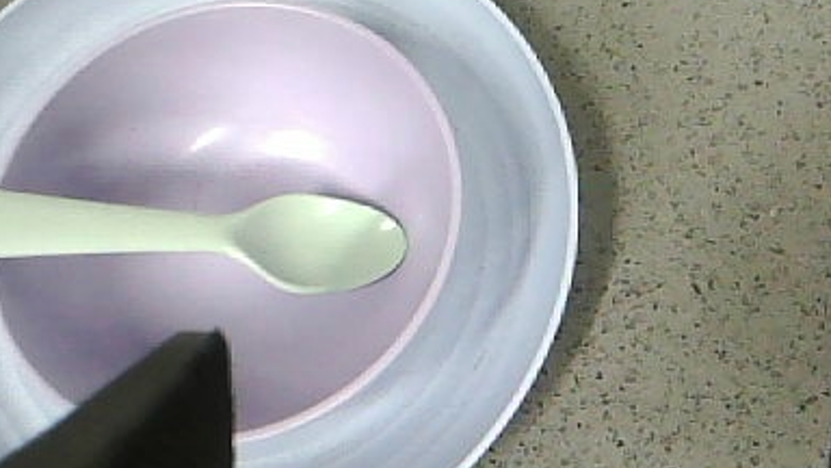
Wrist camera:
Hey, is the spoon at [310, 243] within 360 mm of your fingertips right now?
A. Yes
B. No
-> A.
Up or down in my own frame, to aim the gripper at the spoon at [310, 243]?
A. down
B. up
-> A.
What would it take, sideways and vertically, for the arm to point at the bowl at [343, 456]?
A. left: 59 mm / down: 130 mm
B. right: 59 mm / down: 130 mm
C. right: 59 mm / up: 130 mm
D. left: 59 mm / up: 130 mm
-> A.
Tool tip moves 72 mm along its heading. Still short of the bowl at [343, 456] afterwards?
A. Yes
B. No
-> A.
